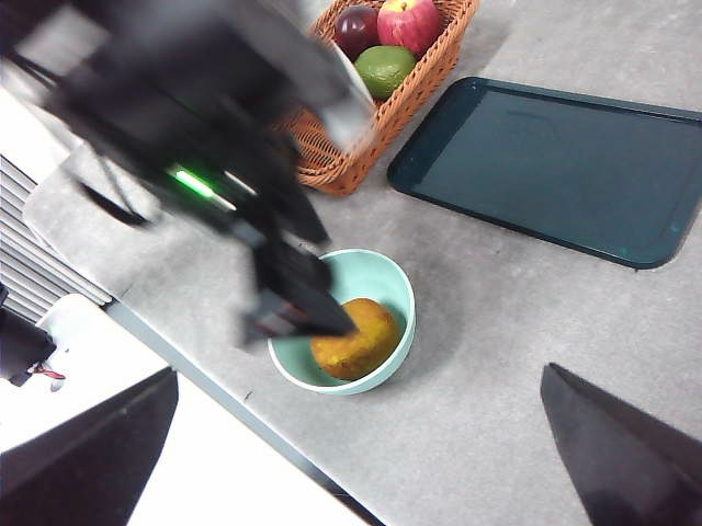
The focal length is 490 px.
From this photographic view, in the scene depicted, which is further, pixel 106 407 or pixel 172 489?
pixel 172 489

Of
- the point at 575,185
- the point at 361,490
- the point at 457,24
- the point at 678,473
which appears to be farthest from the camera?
the point at 457,24

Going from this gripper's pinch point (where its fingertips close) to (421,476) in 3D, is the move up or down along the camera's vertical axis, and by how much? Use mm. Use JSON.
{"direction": "down", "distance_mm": 121}

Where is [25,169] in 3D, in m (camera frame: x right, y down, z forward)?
(-0.891, -0.247, 1.324)

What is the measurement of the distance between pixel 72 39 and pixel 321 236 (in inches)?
5.85

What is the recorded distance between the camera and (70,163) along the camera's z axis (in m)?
0.750

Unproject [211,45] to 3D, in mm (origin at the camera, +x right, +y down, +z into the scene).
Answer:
(-55, -81, 185)

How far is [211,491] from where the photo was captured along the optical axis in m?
0.397

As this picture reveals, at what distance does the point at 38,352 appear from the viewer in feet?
1.722

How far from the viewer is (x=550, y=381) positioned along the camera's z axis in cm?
11.8

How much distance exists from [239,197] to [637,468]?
0.198m

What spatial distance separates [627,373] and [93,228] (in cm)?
61.6

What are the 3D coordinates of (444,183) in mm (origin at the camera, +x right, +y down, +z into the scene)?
(83, -77, 483)

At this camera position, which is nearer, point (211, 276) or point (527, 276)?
point (527, 276)

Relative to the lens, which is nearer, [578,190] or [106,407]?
[106,407]

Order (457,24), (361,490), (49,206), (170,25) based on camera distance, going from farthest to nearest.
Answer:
(49,206)
(457,24)
(361,490)
(170,25)

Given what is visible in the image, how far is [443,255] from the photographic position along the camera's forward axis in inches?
17.44

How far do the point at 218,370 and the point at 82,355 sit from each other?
0.175m

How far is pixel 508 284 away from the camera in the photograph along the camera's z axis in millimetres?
407

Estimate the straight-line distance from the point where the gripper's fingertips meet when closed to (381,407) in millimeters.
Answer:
277

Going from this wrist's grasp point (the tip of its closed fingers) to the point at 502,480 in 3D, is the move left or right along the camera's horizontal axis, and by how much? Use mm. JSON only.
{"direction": "right", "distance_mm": 94}

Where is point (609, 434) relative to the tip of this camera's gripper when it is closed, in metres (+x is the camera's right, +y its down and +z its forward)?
(0.046, 0.003, -0.030)

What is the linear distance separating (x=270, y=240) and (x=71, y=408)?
1.200 ft

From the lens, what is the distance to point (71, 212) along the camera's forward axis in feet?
2.221

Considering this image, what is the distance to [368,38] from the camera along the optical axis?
0.572 metres

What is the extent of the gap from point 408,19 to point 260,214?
38.2cm

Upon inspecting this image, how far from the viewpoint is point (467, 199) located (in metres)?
0.463
